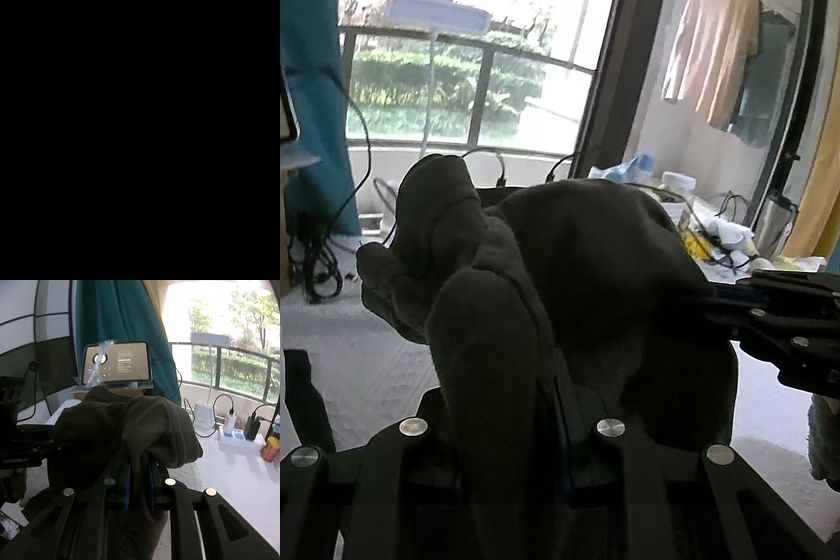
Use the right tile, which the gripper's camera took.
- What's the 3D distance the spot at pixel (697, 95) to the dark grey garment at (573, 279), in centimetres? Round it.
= 174
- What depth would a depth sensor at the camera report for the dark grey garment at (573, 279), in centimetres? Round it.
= 15
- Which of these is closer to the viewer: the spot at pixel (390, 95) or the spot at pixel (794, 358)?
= spot at pixel (794, 358)
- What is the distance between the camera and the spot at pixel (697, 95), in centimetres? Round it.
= 150
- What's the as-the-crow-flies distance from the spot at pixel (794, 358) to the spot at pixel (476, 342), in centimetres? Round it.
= 12
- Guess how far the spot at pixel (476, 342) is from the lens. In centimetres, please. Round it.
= 8
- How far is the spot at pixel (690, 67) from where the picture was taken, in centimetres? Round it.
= 150
